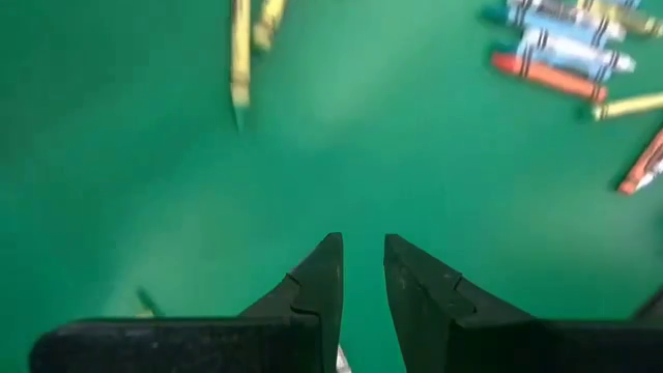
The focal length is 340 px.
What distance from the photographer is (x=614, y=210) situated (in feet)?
0.854

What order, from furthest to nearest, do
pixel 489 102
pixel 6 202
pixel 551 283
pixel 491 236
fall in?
pixel 551 283, pixel 491 236, pixel 489 102, pixel 6 202

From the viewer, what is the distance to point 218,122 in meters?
0.167

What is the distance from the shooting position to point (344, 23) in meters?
0.171

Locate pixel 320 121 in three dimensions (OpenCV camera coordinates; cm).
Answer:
(-0.7, -3.6, 18.1)

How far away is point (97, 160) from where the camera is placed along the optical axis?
0.515ft

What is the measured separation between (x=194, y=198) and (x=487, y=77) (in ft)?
0.597

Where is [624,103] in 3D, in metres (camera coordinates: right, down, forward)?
(0.199, -0.060, 0.228)

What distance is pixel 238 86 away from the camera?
160 mm

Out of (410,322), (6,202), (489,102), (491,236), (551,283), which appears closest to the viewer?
(410,322)

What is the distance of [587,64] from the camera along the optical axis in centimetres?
21.1

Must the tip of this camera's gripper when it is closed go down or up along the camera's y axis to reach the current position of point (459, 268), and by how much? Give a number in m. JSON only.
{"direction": "down", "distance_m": 0.036}

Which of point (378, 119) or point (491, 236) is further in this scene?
point (491, 236)

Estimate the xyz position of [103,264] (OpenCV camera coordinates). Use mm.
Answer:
(-118, 38, 169)

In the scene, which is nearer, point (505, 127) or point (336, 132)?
point (336, 132)

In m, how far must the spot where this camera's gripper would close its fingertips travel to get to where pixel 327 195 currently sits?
0.085

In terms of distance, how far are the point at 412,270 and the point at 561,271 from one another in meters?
0.249

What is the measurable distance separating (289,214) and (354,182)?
4.2cm

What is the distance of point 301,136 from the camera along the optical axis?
0.590 feet

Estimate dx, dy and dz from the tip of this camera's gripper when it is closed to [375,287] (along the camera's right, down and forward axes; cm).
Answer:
(1.6, 4.4, 10.8)

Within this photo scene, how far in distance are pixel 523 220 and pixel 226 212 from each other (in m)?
0.201

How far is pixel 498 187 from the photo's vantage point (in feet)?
0.733

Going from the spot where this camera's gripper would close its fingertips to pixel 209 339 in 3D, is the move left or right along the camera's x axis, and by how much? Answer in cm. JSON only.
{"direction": "left", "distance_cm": 2.3}

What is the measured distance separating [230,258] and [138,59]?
108 millimetres

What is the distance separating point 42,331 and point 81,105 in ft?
0.385

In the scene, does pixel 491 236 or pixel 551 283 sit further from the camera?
pixel 551 283

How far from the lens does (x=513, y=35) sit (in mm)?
198
